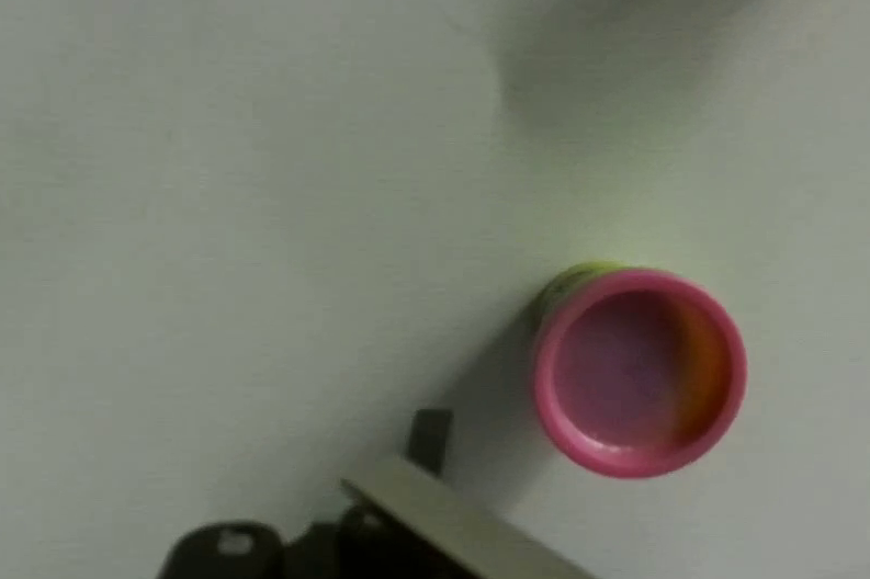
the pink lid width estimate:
4.8 centimeters
